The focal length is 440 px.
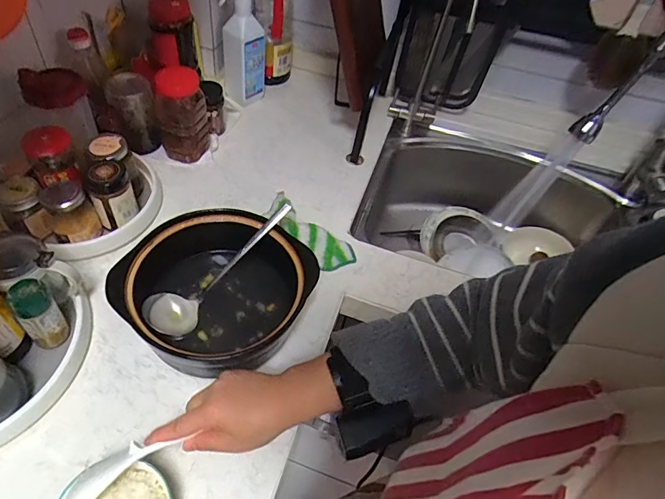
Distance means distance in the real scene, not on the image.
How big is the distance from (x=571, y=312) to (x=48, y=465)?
52.9 centimetres

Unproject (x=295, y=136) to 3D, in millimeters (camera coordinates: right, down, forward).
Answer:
(-77, -229, 899)

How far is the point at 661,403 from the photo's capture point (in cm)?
19.1

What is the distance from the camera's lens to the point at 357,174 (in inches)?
33.61

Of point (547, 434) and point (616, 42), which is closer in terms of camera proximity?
point (547, 434)

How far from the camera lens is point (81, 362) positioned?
0.539 meters

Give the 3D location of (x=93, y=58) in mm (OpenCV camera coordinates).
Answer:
(-407, -325, 719)

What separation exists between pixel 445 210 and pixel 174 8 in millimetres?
679

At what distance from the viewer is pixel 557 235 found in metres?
0.992

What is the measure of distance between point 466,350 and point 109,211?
0.526m

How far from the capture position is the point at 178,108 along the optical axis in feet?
2.371

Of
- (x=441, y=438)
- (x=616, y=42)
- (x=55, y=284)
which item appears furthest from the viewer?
(x=616, y=42)

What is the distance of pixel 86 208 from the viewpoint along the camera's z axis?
0.625 m

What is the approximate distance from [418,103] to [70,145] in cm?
66.7

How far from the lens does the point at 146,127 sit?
791mm

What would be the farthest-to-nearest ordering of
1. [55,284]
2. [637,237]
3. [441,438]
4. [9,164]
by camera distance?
1. [9,164]
2. [55,284]
3. [441,438]
4. [637,237]

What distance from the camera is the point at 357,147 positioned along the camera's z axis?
86.0 centimetres

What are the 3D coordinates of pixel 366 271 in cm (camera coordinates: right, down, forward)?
(5.0, 3.4, 69.4)

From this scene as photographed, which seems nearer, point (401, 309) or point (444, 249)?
point (401, 309)

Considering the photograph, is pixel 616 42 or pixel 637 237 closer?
pixel 637 237

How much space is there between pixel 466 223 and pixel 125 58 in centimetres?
79.6

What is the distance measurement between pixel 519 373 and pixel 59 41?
869mm

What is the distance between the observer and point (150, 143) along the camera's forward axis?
824mm
